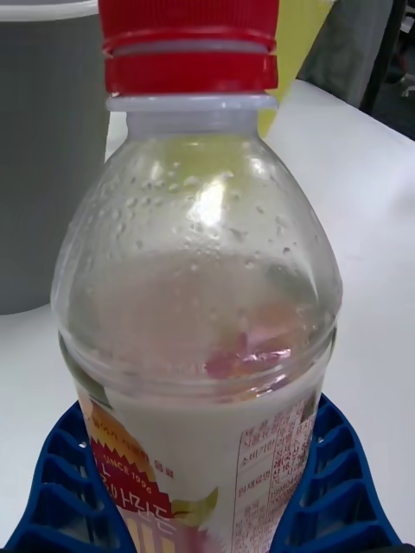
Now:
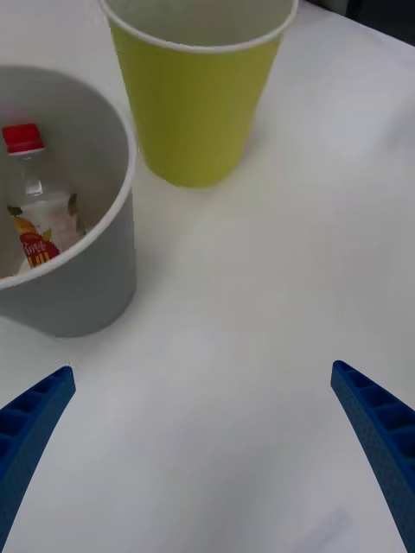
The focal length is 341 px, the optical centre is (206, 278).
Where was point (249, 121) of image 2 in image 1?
[267, 120]
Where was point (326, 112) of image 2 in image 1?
[338, 165]
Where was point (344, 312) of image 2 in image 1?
[354, 361]
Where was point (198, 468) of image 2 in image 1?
out of view
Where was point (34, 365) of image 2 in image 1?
out of view
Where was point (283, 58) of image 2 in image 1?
[299, 117]
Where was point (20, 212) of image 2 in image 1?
out of view
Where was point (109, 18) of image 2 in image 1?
out of view
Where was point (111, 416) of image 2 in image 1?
out of view
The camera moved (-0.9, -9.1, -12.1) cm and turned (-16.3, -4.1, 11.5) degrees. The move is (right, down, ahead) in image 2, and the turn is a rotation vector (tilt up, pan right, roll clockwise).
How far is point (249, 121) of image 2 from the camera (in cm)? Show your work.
Match in image 1: (267, 120)
Lens distortion: small
Corrected for the turn = (267, 120) rotated by (16.3, 4.1, -11.5) degrees = (257, -38)
Parallax in y = -38 - 121 = -159 px
Pixels from centre = -38 - 278 = -316 px
Depth = (focal length * move down - pixels from centre * move ahead) / parallax = (341 * (-9.1) - (-316) * (-12.1)) / (-159) = (-3103.1 - 3823.6) / (-159) = -6926.7 / (-159) = 43.6 cm
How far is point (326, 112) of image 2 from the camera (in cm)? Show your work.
Match in image 1: (338, 165)
Lens distortion: small
Corrected for the turn = (338, 165) rotated by (16.3, 4.1, -11.5) degrees = (351, 3)
Parallax in y = 3 - 112 = -109 px
Pixels from centre = 3 - 278 = -275 px
Depth = (focal length * move down - pixels from centre * move ahead) / parallax = (341 * (-9.1) - (-275) * (-12.1)) / (-109) = (-3103.1 - 3327.5) / (-109) = -6430.6 / (-109) = 59.0 cm
